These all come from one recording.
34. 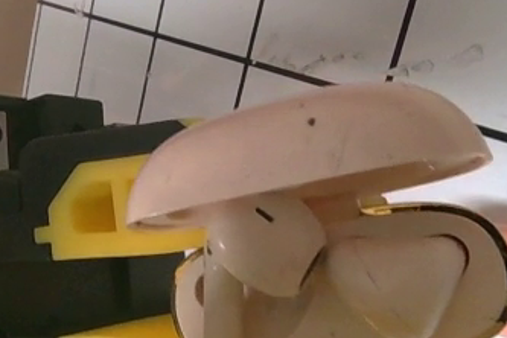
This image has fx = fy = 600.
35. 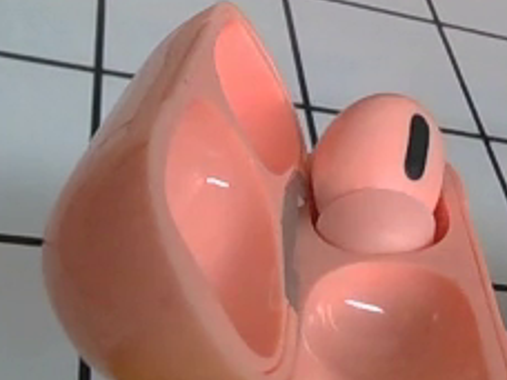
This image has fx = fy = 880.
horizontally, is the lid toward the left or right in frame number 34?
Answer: right
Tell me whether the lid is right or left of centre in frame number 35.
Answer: left
